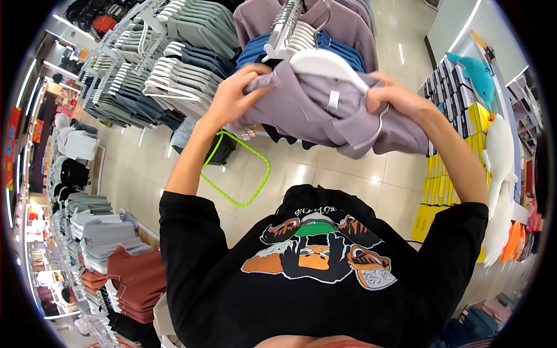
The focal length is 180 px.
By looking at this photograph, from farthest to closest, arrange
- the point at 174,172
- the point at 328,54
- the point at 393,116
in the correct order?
the point at 174,172, the point at 393,116, the point at 328,54

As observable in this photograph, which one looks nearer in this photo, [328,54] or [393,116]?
[328,54]

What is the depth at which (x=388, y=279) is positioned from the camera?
0.181 meters

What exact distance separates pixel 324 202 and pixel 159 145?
2212 mm

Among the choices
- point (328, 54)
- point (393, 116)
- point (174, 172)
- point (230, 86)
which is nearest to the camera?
point (328, 54)

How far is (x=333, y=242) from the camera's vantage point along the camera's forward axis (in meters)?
0.283

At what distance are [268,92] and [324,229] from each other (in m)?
0.284

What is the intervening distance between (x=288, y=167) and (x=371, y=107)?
1327 millimetres

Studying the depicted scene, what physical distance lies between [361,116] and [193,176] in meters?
0.321

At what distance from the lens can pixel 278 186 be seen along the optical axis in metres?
1.525

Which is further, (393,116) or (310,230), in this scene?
(310,230)

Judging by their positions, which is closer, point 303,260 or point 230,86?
point 303,260

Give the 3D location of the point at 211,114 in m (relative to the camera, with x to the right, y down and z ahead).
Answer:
(-0.125, -0.112, 0.313)

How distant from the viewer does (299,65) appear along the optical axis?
213mm

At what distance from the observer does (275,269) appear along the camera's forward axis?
0.239m

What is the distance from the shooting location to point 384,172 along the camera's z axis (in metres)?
1.343

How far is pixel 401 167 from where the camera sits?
1.325m

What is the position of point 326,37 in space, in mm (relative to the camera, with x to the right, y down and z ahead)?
(154, -417, 414)

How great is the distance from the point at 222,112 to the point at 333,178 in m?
1.255

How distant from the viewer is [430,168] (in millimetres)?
1163

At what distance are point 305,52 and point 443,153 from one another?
273 mm

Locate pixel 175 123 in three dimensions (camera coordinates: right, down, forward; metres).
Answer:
(-0.741, -0.368, 1.118)

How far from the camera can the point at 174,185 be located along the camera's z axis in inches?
12.65
